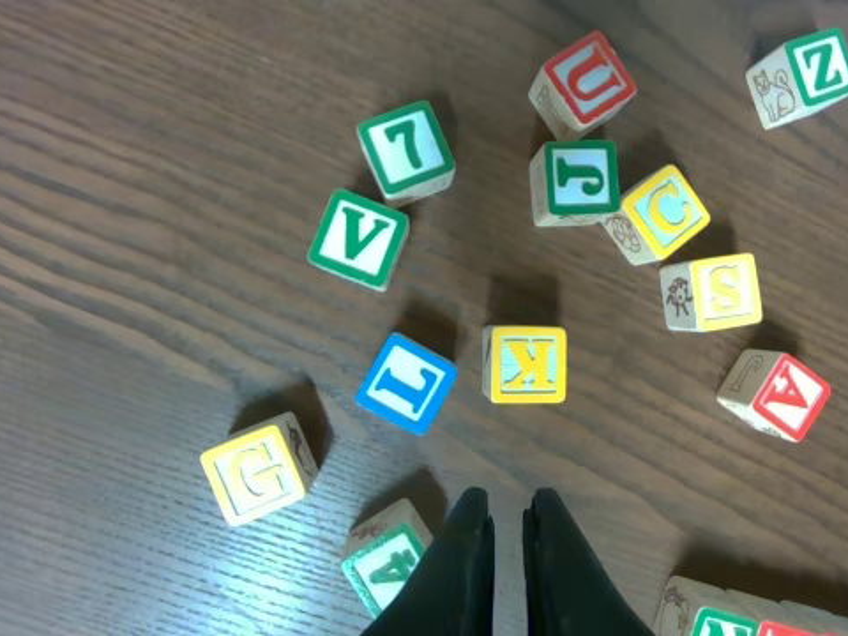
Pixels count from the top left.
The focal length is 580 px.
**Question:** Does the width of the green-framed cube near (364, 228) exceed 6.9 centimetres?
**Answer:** No

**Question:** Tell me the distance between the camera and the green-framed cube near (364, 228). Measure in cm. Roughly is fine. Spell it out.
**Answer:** Twenty-two centimetres

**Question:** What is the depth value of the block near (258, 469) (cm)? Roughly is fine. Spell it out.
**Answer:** Twenty-one centimetres

